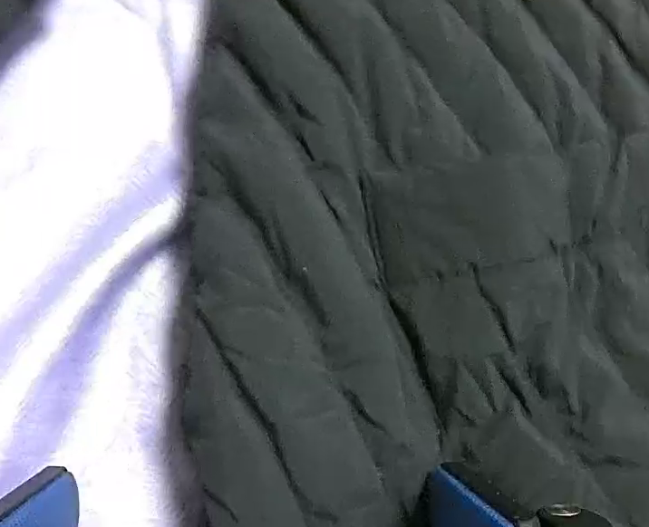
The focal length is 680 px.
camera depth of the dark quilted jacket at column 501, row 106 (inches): 7.2
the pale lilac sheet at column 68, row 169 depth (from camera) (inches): 7.0
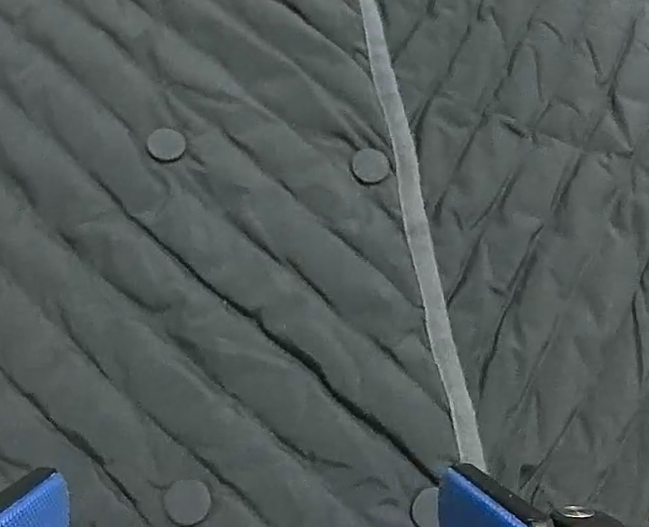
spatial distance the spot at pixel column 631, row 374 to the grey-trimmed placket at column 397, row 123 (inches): 5.0
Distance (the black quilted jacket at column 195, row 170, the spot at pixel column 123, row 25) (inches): 3.2
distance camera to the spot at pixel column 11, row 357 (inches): 7.8
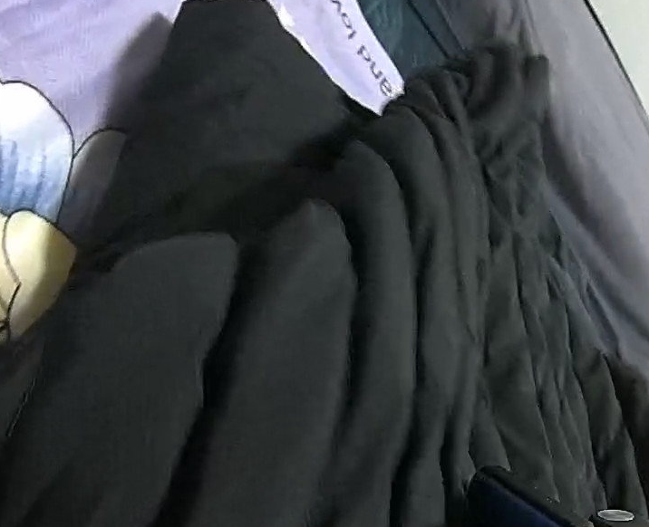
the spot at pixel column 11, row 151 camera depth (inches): 6.2
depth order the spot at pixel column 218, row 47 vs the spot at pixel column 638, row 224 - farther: spot at pixel column 638, row 224
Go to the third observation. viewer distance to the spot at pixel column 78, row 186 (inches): 6.7
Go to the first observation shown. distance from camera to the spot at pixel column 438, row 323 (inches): 6.5
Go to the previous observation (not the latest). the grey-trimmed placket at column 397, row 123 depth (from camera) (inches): 10.1
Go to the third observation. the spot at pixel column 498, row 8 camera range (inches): 29.6
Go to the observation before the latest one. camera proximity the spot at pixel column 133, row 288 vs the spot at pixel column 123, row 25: spot at pixel column 133, row 288
